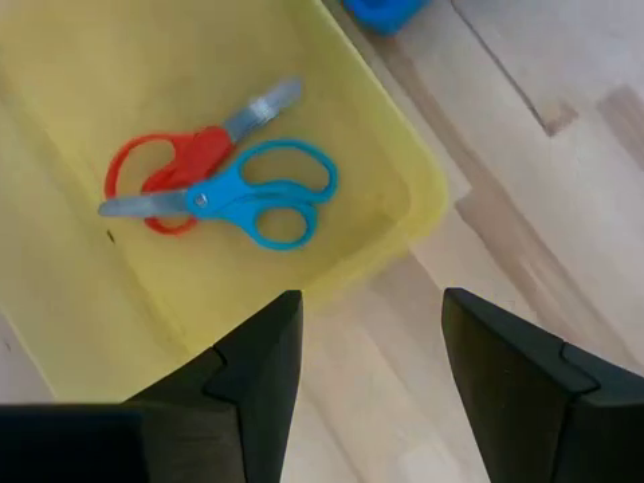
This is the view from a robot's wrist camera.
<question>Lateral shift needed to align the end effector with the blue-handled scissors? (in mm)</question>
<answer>67 millimetres to the left</answer>
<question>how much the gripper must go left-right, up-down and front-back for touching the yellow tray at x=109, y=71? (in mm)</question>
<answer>144 millimetres to the left, 59 millimetres up and 170 millimetres forward</answer>
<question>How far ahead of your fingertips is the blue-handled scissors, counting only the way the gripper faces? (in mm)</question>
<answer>122 millimetres</answer>
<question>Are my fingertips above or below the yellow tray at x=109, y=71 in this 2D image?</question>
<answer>below</answer>
